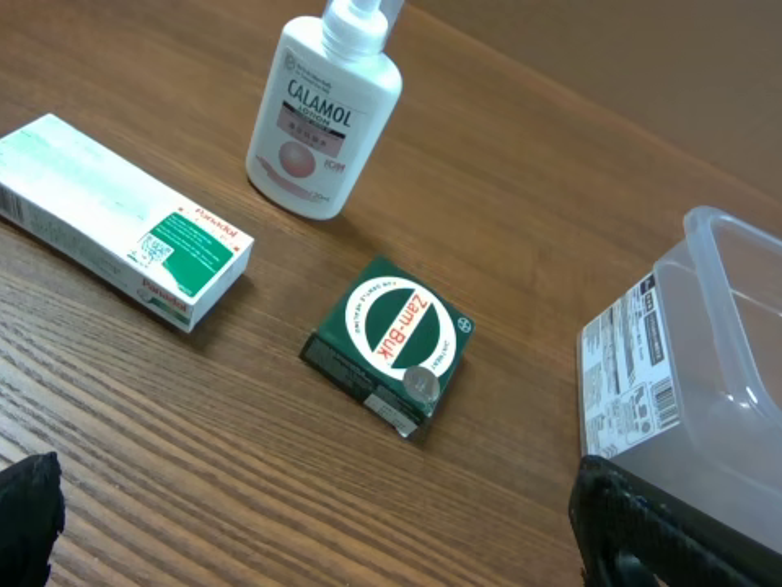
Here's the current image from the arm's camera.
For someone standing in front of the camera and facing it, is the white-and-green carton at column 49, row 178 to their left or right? right
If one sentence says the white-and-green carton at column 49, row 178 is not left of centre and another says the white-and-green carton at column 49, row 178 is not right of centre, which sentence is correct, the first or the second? the second
